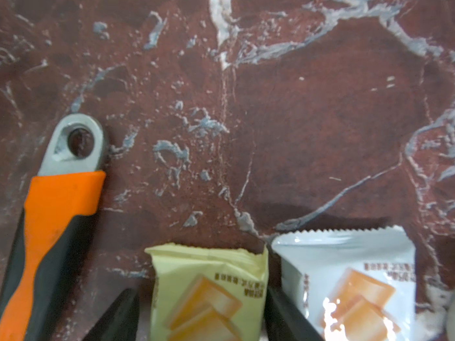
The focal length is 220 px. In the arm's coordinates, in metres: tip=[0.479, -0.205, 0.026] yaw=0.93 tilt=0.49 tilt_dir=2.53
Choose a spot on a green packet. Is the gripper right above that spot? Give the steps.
Green packet: at (209, 295)
Where the gripper would land: (201, 296)
Offset right in the image ≈ 0.004 m
Offset up in the image ≈ 0.005 m
Image right, in the arm's axes = (cos(yaw), sin(yaw)) = (cos(0.93), sin(0.93)) = (0.598, 0.802)
Image up, in the arm's axes = (-sin(yaw), cos(yaw)) = (-0.802, 0.598)
Move = offset right × image right + offset up × image up = 0.004 × (0.598, 0.802) + 0.005 × (-0.802, 0.598) = (-0.002, 0.006) m
Target = tip + move = (0.479, -0.205) + (-0.002, 0.006) = (0.477, -0.199) m
Distance to move = √((-0.002)² + 0.006²) = 0.006 m
Lined up (within 0.02 m)? 0.006 < 0.02, so yes
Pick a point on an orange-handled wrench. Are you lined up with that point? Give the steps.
Orange-handled wrench: at (55, 228)
Where the gripper would land: (201, 296)
Offset right in the image ≈ -0.060 m
Offset up in the image ≈ 0.028 m
Image right, in the arm's axes = (cos(yaw), sin(yaw)) = (cos(0.93), sin(0.93)) = (0.598, 0.802)
Image up, in the arm's axes = (-sin(yaw), cos(yaw)) = (-0.802, 0.598)
Move = offset right × image right + offset up × image up = -0.060 × (0.598, 0.802) + 0.028 × (-0.802, 0.598) = (-0.058, -0.031) m
Target = tip + move = (0.479, -0.205) + (-0.058, -0.031) = (0.421, -0.236) m
Distance to move = √((-0.058)² + (-0.031)²) = 0.066 m
Lined up (within 0.02 m)? 0.066 ≥ 0.02, so no
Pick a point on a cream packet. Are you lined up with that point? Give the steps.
Cream packet: at (348, 272)
Where the gripper would land: (201, 296)
Offset right in the image ≈ 0.056 m
Offset up in the image ≈ 0.014 m
Image right, in the arm's axes = (cos(yaw), sin(yaw)) = (cos(0.93), sin(0.93)) = (0.598, 0.802)
Image up, in the arm's axes = (-sin(yaw), cos(yaw)) = (-0.802, 0.598)
Move = offset right × image right + offset up × image up = 0.056 × (0.598, 0.802) + 0.014 × (-0.802, 0.598) = (0.022, 0.053) m
Target = tip + move = (0.479, -0.205) + (0.022, 0.053) = (0.501, -0.152) m
Distance to move = √(0.022² + 0.053²) = 0.057 m
Lined up (within 0.02 m)? 0.057 ≥ 0.02, so no
